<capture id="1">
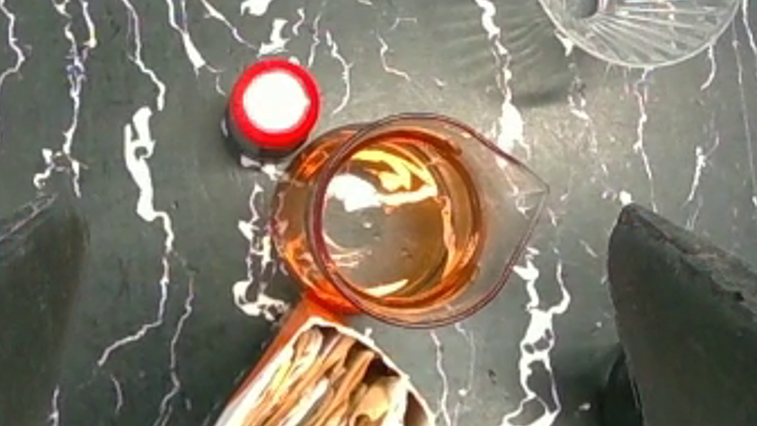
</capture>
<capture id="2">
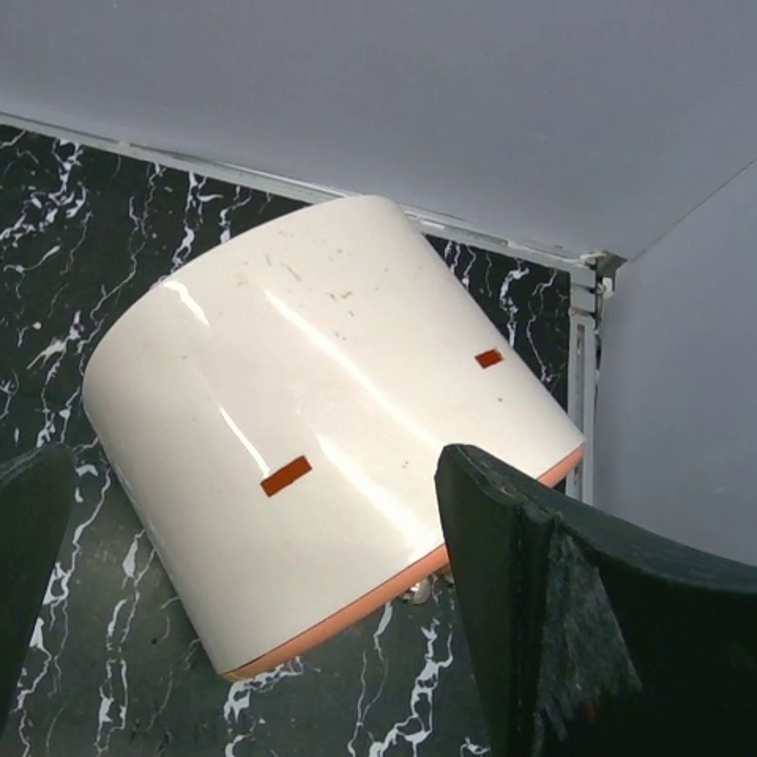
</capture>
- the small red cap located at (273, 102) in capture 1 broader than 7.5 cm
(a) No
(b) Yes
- (a) No
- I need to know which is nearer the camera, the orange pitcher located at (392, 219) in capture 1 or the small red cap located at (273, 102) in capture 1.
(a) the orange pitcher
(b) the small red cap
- (b) the small red cap
